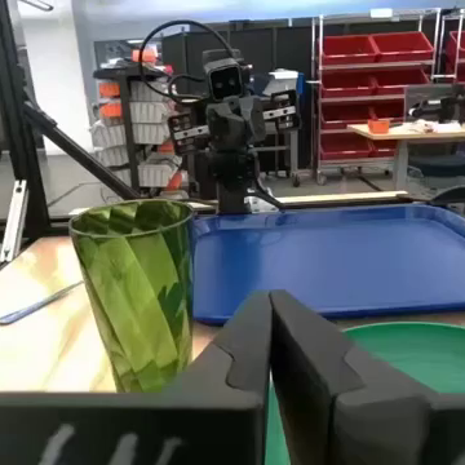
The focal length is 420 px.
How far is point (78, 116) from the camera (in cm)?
439.3
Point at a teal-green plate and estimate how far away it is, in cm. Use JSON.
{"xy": [460, 359], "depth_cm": 33.2}
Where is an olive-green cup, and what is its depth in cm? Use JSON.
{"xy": [127, 246], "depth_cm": 25.3}
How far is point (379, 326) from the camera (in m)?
0.355
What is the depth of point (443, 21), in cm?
376.7
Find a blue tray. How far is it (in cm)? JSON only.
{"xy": [406, 258], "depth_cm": 55.8}
